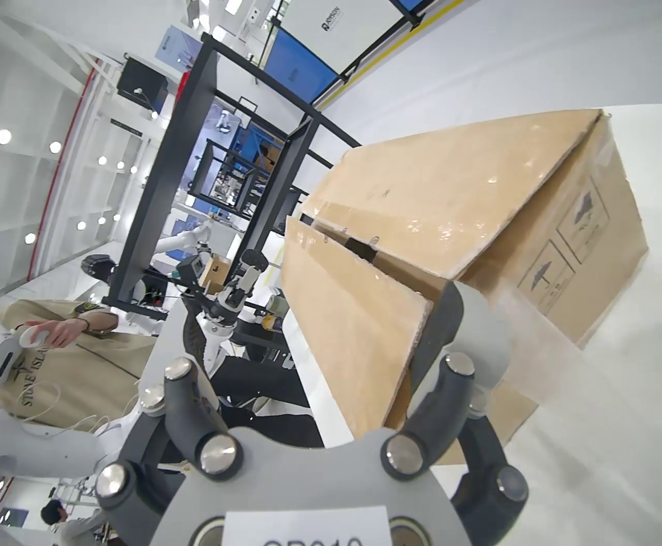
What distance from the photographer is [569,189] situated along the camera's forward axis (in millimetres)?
116

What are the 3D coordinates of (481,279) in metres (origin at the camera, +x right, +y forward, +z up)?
(0.087, 0.136, -0.005)

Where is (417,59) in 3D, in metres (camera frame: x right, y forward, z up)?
(0.706, 1.778, 1.627)

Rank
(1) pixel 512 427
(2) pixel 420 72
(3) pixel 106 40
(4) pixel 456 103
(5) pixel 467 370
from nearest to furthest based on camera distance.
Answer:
1. (5) pixel 467 370
2. (1) pixel 512 427
3. (4) pixel 456 103
4. (2) pixel 420 72
5. (3) pixel 106 40

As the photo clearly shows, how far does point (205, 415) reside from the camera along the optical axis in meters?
0.067

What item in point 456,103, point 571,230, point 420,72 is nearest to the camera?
point 571,230

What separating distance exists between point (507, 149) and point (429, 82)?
192.3 centimetres

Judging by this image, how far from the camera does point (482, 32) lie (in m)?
1.263

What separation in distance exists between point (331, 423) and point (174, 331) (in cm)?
42.5

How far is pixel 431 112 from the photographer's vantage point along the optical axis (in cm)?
142.7

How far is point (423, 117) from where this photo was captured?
1471 mm

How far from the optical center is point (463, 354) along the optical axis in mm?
73

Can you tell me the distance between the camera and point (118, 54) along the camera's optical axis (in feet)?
7.891

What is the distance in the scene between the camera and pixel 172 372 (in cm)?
7.6

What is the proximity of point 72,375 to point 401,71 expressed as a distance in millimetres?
2693

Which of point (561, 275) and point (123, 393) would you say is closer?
point (561, 275)

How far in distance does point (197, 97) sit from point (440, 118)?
4.178 feet

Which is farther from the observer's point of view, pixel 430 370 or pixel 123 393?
pixel 123 393

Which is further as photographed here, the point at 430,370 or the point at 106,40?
the point at 106,40

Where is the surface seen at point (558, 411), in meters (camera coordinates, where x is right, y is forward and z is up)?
(0.200, 0.198, -0.118)

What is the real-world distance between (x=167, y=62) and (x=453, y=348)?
3802 millimetres

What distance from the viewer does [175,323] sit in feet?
0.315

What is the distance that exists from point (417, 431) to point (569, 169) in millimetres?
145
